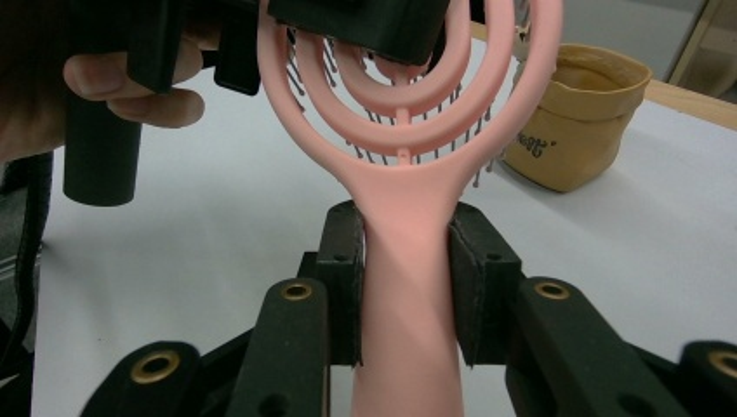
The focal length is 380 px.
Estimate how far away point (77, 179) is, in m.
0.164
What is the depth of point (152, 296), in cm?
22.5
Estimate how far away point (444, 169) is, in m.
0.076
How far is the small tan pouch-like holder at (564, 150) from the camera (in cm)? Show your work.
Real size: about 9.8 cm
Edge pixels: (544, 184), (614, 53)
Size in pixels = sqrt((614 - 544)^2 + (184 - 53)^2) = 149 px
Distance from the camera = focal length * real size / size in pixels = 380 * 9.8 / 149 = 25.0 cm
